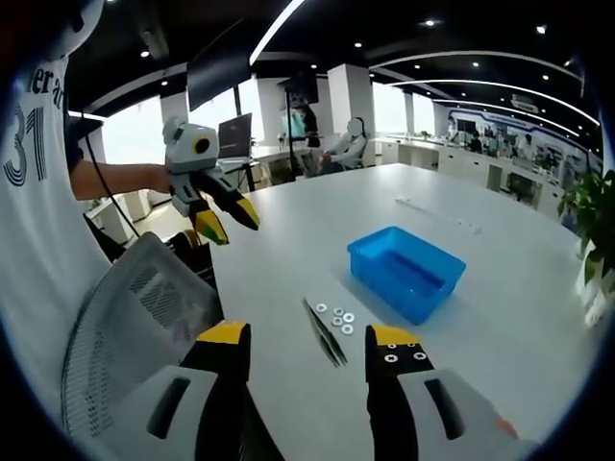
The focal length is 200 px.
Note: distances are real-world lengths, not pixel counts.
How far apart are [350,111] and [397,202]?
3.93 meters

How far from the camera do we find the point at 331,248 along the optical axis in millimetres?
419

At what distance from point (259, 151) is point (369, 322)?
2.87 m

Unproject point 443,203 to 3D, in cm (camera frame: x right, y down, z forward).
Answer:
(46.0, -10.8, 58.1)

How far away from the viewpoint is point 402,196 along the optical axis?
656mm

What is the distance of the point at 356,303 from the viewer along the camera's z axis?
28.1cm

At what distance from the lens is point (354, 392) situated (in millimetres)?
165

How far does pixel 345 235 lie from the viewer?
45.6cm

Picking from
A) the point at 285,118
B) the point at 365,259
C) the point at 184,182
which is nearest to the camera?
the point at 184,182

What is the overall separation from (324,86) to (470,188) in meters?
4.47

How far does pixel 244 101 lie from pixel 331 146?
2661mm

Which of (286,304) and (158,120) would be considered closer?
(286,304)

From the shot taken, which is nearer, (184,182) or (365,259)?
(184,182)

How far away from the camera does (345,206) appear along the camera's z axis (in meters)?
0.61

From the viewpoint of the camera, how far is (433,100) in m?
4.41

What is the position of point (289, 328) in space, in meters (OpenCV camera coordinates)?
(-0.026, 0.127, 0.253)

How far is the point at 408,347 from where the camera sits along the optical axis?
0.08 m
